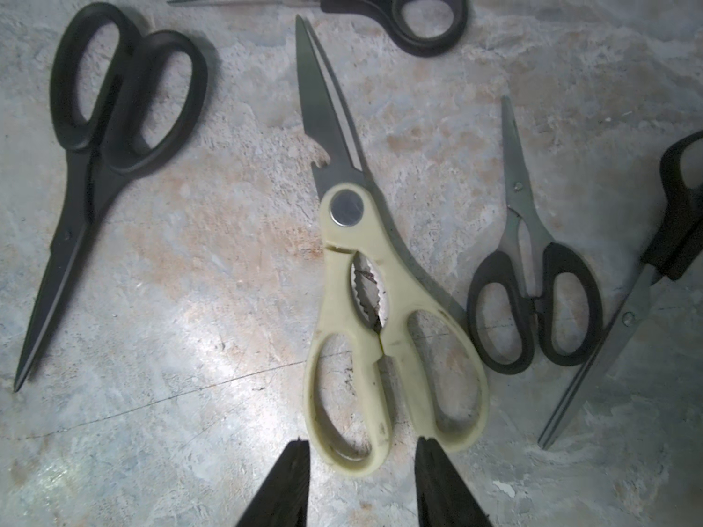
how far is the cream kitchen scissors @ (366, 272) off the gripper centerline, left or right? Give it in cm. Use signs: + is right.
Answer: 0.4
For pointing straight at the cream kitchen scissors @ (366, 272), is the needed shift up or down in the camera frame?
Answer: up
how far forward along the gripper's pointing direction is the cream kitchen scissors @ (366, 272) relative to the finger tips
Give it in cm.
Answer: 7.2
